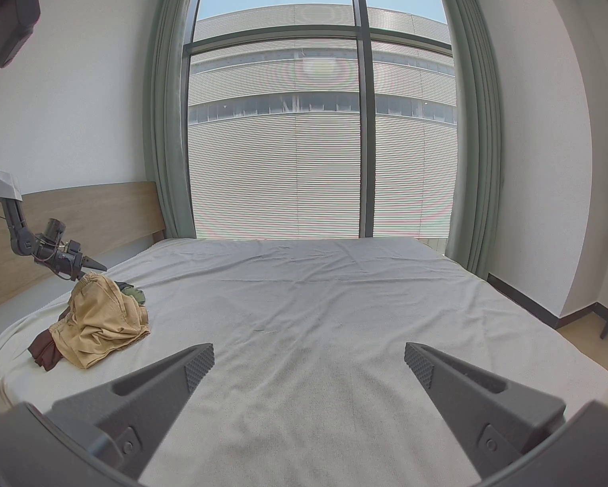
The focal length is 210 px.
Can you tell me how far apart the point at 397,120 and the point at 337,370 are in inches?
63.29

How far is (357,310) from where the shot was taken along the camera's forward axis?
61.8 centimetres

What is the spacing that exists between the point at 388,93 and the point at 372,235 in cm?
108.5

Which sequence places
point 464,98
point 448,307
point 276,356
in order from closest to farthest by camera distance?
1. point 276,356
2. point 448,307
3. point 464,98

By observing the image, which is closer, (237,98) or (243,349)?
(243,349)

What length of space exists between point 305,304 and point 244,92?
1.60 m

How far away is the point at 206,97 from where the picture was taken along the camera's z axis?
1.35 m

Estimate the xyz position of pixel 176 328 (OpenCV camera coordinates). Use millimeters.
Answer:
(-382, 255, 534)

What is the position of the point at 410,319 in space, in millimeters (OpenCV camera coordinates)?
(313, 226, 545)

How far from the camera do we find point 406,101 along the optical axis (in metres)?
1.25

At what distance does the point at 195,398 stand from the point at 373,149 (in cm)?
156.1

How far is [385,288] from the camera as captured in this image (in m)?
0.74

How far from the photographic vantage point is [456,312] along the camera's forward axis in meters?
0.54

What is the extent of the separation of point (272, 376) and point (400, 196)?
1454mm

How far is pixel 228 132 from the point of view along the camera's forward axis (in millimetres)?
1424

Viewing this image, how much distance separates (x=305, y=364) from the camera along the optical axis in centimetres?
42.1

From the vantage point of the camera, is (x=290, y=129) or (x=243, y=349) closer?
(x=243, y=349)

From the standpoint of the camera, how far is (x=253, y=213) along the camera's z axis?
157.2cm

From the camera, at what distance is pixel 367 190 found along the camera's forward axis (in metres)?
1.41

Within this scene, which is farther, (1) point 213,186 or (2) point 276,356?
(1) point 213,186

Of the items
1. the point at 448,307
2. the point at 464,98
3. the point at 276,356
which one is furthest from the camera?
the point at 464,98

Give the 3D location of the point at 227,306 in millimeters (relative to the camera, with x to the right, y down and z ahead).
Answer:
(-259, 213, 656)

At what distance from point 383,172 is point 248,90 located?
1.22m
